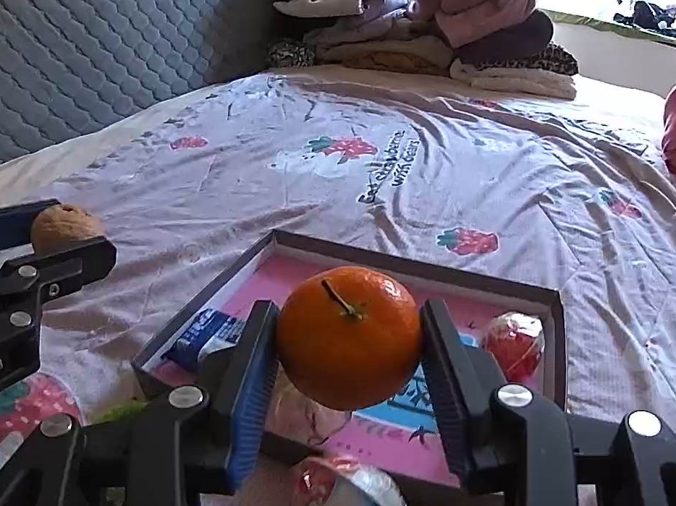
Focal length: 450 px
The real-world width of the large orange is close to 37 mm.
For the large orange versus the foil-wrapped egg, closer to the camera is the large orange.
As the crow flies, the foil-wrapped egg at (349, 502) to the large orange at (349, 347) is 148 mm.
